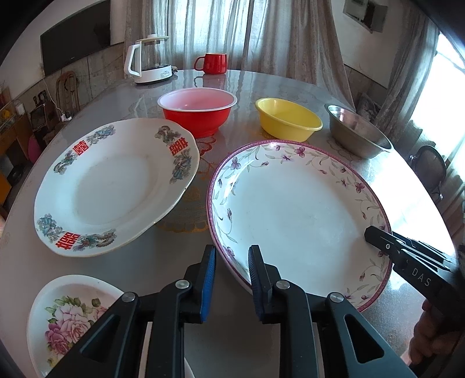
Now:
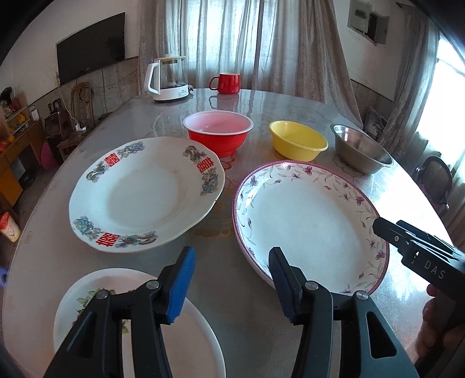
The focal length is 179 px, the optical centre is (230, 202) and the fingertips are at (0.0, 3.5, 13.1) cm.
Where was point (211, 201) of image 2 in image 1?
[181, 189]
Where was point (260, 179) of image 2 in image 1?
[244, 161]
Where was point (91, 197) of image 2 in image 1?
[57, 191]
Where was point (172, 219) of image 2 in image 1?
[139, 214]
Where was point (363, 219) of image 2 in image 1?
[364, 208]
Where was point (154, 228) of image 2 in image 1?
[117, 225]
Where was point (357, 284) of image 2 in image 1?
[358, 287]
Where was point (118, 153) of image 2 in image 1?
[87, 140]
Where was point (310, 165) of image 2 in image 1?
[302, 146]
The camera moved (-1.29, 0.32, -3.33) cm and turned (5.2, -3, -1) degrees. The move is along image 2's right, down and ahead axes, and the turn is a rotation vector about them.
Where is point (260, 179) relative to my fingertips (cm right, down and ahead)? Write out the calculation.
Same point in image 1: (244, 161)
Lens distortion: small
With the camera's turn undone = (244, 161) rotated by (-5.2, 3, 1) degrees = (254, 178)
Disparity in x = 254 - 260 = -6 px, too small to triangulate
Depth ~ 22.0 cm
Right of the camera = (x - centre x) * depth / focal length = (260 - 230) * 22.0 / 179 = 3.7 cm
Down from the camera = (y - centre y) * depth / focal length = (179 - 202) * 22.0 / 179 = -2.8 cm
From the fingertips = (right, down, depth) - fingertips = (3.7, -2.8, 22.0) - (0.0, 3.5, 13.1) = (3.7, -6.3, 8.9) cm
Between the fingers? no
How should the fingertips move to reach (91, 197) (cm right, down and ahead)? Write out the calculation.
Same point in image 1: (57, 191)
Lens distortion: too large to triangulate
Depth ~ 17.2 cm
Right of the camera ~ -17.2 cm
Down from the camera ~ -0.7 cm
From the fingertips = (right, down, depth) - fingertips = (-17.2, -0.7, 17.2) - (0.0, 3.5, 13.1) = (-17.2, -4.2, 4.1) cm
Between the fingers? no
